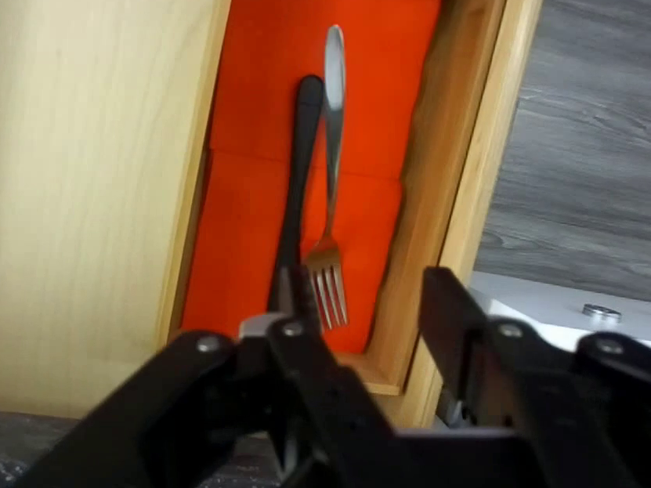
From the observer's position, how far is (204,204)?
1.151ft

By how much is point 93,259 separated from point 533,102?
1054 mm

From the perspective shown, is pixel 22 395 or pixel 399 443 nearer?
pixel 399 443

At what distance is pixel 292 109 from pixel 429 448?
0.291m

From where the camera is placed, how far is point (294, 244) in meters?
0.373

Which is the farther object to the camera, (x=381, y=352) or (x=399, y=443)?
(x=381, y=352)

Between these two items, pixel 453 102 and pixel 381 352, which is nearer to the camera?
pixel 453 102

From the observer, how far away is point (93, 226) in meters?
0.351

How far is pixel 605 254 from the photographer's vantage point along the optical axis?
130.8 cm

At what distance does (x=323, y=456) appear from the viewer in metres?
0.083

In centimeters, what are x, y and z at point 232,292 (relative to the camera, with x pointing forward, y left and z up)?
(36.7, 6.1, -3.2)

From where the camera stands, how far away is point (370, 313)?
398 millimetres

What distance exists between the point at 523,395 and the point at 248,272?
28.0 cm

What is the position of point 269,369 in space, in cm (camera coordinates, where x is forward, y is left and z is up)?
(11.7, 1.2, -2.6)

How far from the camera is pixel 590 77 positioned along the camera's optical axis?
122.2cm

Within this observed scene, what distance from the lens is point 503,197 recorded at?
1217mm

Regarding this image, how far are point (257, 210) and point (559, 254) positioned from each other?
1.062m
